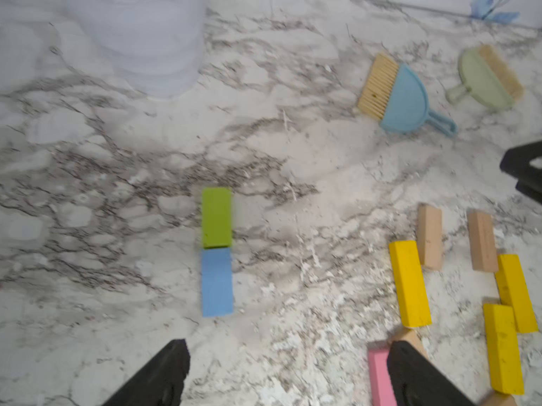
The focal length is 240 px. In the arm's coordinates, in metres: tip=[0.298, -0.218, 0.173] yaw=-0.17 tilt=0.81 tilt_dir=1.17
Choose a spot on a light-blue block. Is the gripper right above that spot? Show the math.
Light-blue block: at (216, 262)
Spot straight below the gripper: (247, 317)
Gap right in the image ~ -0.035 m
Gap up in the image ~ 0.050 m
Image right, in the arm's axes = (cos(yaw), sin(yaw)) = (cos(-0.17), sin(-0.17)) = (0.986, -0.169)
Image up, in the arm's axes = (-sin(yaw), cos(yaw)) = (0.169, 0.986)
Move = gap right * image right + gap up * image up = -0.035 * (0.986, -0.169) + 0.050 * (0.169, 0.986) = (-0.026, 0.055) m
Target = tip + move = (0.298, -0.218) + (-0.026, 0.055) = (0.272, -0.163) m
Distance to move = sqrt((-0.026)**2 + 0.055**2) = 0.061 m
Lined up (within 0.02 m)? 0.061 >= 0.02, so no
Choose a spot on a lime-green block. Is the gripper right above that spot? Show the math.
Lime-green block: at (216, 204)
Spot straight below the gripper: (247, 317)
Gap right in the image ~ -0.039 m
Gap up in the image ~ 0.106 m
Image right, in the arm's axes = (cos(yaw), sin(yaw)) = (cos(-0.17), sin(-0.17)) = (0.986, -0.169)
Image up, in the arm's axes = (-sin(yaw), cos(yaw)) = (0.169, 0.986)
Move = gap right * image right + gap up * image up = -0.039 * (0.986, -0.169) + 0.106 * (0.169, 0.986) = (-0.021, 0.111) m
Target = tip + move = (0.298, -0.218) + (-0.021, 0.111) = (0.277, -0.107) m
Distance to move = sqrt((-0.021)**2 + 0.111**2) = 0.113 m
Lined up (within 0.02 m)? 0.113 >= 0.02, so no
